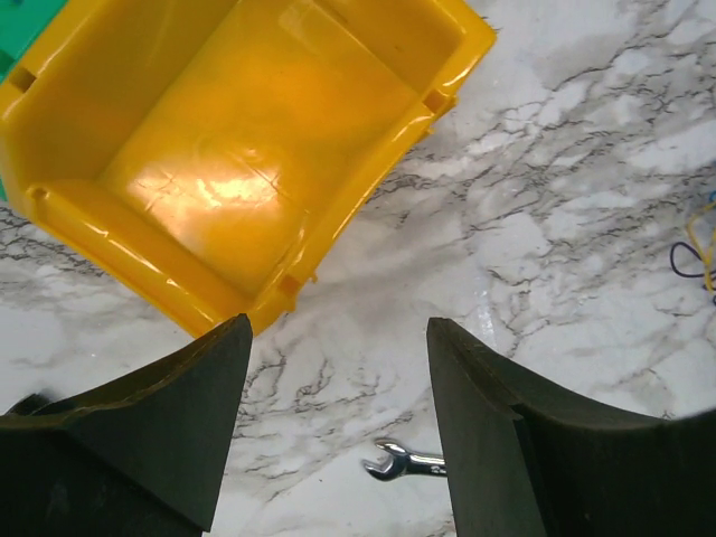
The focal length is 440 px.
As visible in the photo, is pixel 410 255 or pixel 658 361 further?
pixel 658 361

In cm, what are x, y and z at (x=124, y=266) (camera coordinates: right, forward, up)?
(-9.4, 17.4, 0.3)

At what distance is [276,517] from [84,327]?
154 millimetres

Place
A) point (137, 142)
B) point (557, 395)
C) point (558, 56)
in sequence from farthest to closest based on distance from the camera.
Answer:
point (558, 56)
point (137, 142)
point (557, 395)

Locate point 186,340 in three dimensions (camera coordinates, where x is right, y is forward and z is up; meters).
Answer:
(-0.096, 0.240, -0.037)

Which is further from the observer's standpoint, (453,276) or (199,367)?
(453,276)

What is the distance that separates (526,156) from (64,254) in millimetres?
257

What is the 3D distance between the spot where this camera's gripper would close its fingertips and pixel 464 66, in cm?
10.7

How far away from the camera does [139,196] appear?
0.226 m

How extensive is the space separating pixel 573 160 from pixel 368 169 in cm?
14.9

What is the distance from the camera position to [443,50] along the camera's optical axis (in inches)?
7.03

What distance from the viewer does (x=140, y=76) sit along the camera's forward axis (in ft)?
0.673

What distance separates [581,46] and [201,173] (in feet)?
0.727

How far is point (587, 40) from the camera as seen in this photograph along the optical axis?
0.803ft

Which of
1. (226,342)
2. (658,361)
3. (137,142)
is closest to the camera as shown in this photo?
(226,342)

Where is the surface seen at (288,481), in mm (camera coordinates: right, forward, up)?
(-43, 255, -122)

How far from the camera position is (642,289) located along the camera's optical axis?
0.266m

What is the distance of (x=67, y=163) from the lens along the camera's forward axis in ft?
0.631

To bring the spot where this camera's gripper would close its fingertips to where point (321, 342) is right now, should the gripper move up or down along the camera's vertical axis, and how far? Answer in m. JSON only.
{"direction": "down", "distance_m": 0.020}

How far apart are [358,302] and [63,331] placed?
6.28 inches

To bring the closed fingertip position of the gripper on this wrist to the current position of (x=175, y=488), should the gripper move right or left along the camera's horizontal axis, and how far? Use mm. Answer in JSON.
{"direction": "left", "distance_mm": 31}

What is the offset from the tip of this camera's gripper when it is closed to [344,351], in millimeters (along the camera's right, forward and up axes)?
(-3, 101, -26)

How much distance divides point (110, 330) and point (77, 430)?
0.203m

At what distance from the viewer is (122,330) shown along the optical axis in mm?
236

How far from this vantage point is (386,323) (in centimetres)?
25.1

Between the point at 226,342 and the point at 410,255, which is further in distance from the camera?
the point at 410,255

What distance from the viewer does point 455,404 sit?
11.6 cm
